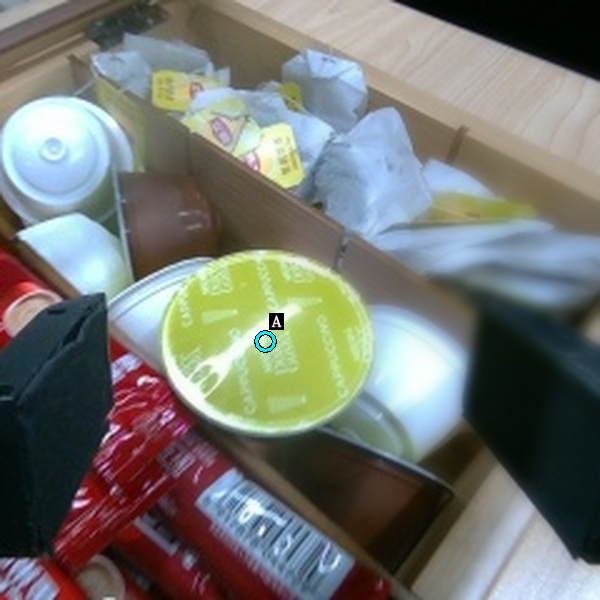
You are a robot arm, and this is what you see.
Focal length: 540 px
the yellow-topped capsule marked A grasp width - 51 mm
